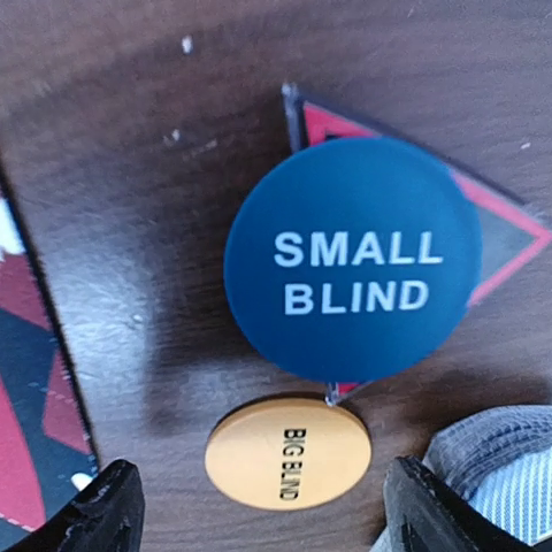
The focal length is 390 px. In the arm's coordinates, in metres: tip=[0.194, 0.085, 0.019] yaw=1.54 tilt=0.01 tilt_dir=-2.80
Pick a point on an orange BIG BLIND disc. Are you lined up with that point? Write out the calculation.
Orange BIG BLIND disc: pixel (288, 449)
Spot straight below the gripper: (264, 452)
Gap right in the image ≈ 0.006 m
Gap up in the image ≈ 0.001 m
Image right, in the arm's axes = (cos(yaw), sin(yaw)) = (cos(1.54), sin(1.54)) = (0.031, 1.000)
Image up, in the arm's axes = (-sin(yaw), cos(yaw)) = (-1.000, 0.031)
Move = gap right × image right + gap up × image up = 0.006 × (0.031, 1.000) + 0.001 × (-1.000, 0.031) = (-0.001, 0.006) m
Target = tip + move = (0.194, 0.085) + (-0.001, 0.006) = (0.193, 0.091) m
Length of the move = √((-0.001)² + 0.006²) = 0.006 m
Lined up (within 0.02 m)? 0.006 < 0.02, so yes
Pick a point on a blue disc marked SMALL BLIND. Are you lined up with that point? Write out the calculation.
Blue disc marked SMALL BLIND: pixel (353, 258)
Spot straight below the gripper: (264, 452)
Gap right in the image ≈ 0.016 m
Gap up in the image ≈ 0.063 m
Image right, in the arm's axes = (cos(yaw), sin(yaw)) = (cos(1.54), sin(1.54)) = (0.031, 1.000)
Image up, in the arm's axes = (-sin(yaw), cos(yaw)) = (-1.000, 0.031)
Move = gap right × image right + gap up × image up = 0.016 × (0.031, 1.000) + 0.063 × (-1.000, 0.031) = (-0.063, 0.018) m
Target = tip + move = (0.194, 0.085) + (-0.063, 0.018) = (0.131, 0.103) m
Length of the move = √((-0.063)² + 0.018²) = 0.066 m
Lined up (within 0.02 m)? 0.066 ≥ 0.02, so no
